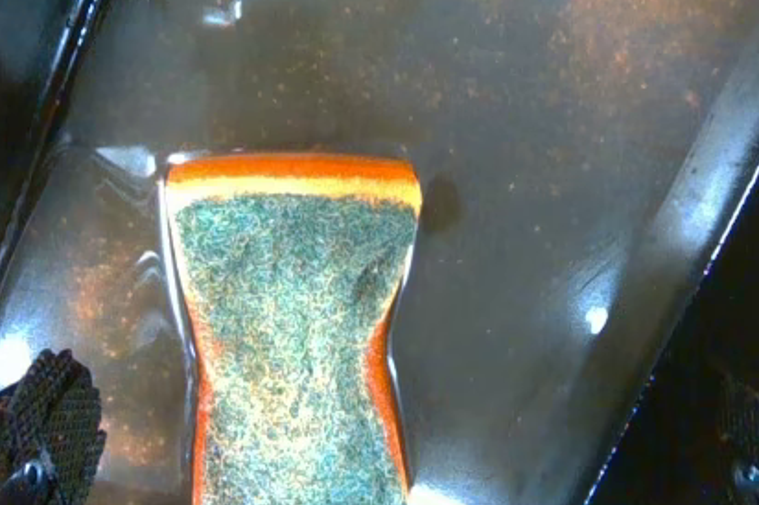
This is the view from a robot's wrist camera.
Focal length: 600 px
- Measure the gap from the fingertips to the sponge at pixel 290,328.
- 4.0 centimeters
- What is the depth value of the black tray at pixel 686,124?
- 16.3 centimeters
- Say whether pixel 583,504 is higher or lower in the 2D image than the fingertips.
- lower
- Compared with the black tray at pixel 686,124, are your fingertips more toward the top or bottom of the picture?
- bottom
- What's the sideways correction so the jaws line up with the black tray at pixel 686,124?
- 8.1 centimeters right
